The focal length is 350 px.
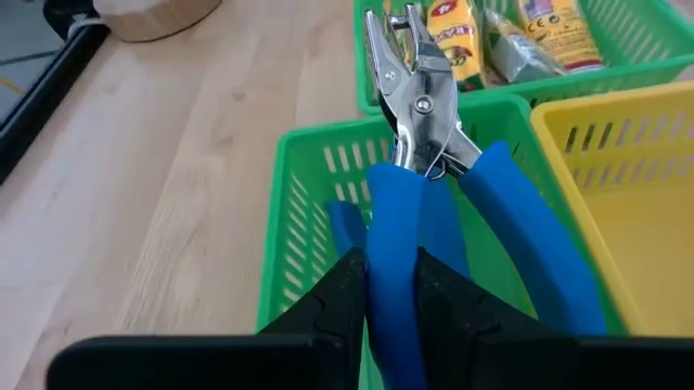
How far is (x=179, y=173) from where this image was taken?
0.841 feet

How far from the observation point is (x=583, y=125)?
14.6cm

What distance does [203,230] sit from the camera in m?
0.221

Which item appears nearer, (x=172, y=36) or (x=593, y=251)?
(x=593, y=251)

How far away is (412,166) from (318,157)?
80 mm

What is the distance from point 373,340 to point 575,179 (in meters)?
0.139

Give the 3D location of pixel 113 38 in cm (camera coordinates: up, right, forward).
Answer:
(19.4, -28.4, 41.7)

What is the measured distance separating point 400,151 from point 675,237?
0.151 meters

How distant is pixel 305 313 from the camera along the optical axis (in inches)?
2.59

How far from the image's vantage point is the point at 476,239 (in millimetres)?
178

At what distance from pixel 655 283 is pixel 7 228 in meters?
0.405

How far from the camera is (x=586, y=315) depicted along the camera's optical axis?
8.9 centimetres

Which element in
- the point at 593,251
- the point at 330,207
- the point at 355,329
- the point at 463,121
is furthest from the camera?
the point at 330,207

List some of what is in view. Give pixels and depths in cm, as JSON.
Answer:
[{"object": "green tray", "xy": [315, 185], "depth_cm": 17.6}]

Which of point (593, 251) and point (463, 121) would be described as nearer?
point (593, 251)

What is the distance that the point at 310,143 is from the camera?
16.6 centimetres

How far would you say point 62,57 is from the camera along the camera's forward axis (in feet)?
1.200

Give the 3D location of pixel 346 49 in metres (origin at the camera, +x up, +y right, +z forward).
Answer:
(0.130, -0.003, 0.304)
